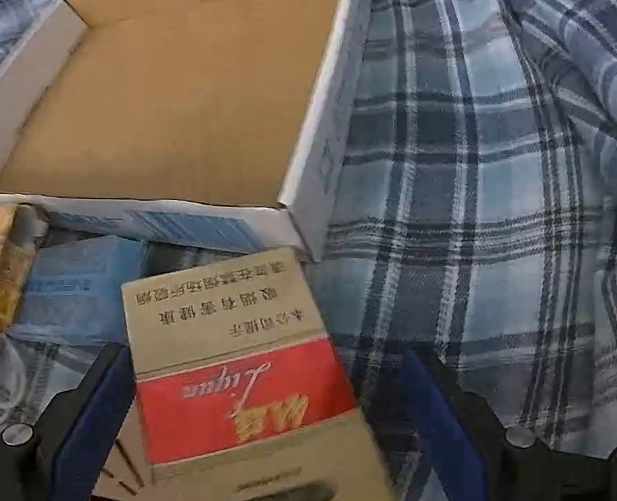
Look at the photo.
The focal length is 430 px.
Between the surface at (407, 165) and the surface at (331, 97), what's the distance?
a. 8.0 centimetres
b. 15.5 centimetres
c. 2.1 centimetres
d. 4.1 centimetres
d
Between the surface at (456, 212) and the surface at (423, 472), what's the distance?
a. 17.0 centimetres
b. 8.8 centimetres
b
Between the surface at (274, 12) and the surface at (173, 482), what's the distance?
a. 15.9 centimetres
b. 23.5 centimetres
b
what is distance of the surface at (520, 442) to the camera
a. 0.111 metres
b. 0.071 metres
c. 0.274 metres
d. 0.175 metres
b
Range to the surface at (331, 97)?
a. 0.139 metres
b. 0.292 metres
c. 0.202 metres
a
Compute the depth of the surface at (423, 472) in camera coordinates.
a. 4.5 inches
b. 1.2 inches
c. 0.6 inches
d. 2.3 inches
a
